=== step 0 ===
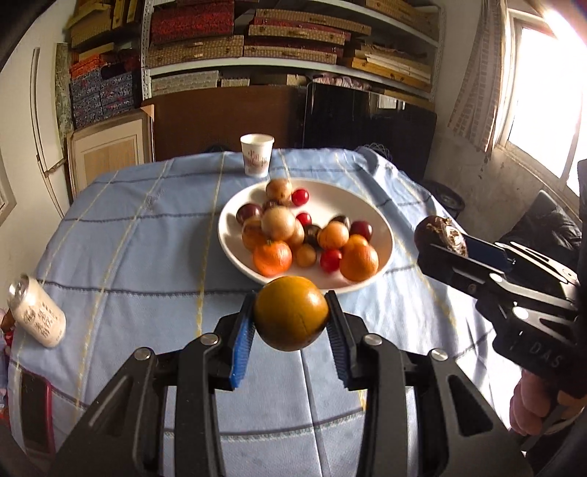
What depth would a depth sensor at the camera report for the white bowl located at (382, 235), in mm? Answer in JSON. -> {"estimate_mm": 329}
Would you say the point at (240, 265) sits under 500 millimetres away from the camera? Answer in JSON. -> {"estimate": true}
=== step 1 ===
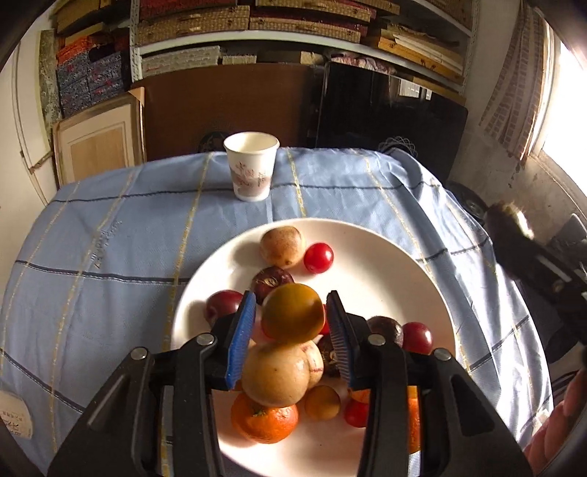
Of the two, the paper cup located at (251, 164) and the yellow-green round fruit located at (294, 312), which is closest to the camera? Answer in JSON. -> {"estimate": "yellow-green round fruit"}
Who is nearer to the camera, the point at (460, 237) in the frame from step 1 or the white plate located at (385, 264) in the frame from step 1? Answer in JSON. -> {"estimate": "white plate located at (385, 264) in the frame from step 1"}
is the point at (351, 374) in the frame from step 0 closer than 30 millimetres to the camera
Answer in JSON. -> {"estimate": false}
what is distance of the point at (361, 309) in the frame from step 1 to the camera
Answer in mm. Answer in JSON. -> {"estimate_mm": 215}
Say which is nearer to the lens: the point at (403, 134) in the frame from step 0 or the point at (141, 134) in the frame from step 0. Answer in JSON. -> {"estimate": "point at (141, 134) in the frame from step 0"}
